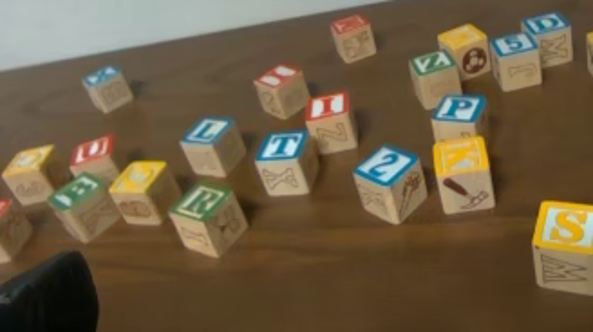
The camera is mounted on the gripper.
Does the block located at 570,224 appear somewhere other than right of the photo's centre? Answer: no
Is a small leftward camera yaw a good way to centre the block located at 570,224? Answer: no
